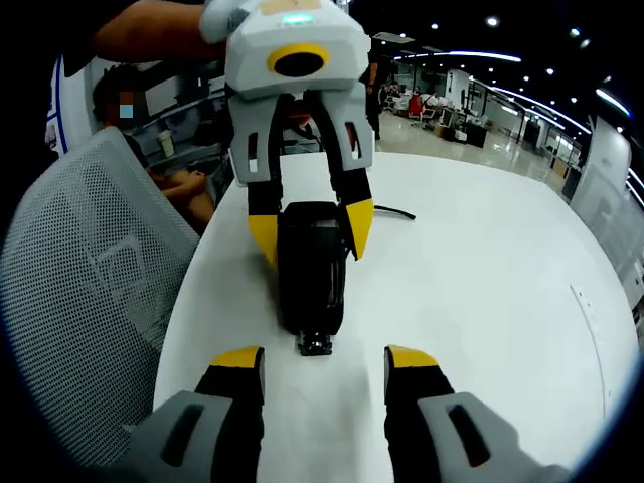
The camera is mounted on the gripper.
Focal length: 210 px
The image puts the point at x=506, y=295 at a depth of 18 centimetres.
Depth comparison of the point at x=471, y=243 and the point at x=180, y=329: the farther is the point at x=471, y=243.
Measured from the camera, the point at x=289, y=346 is 16 centimetres away.
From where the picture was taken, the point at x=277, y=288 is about 20 centimetres away.
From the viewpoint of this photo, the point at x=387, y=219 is 27 centimetres away.
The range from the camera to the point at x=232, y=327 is 17 centimetres.
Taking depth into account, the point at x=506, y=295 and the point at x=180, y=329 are 35 centimetres apart.
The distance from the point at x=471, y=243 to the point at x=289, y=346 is 26 centimetres.
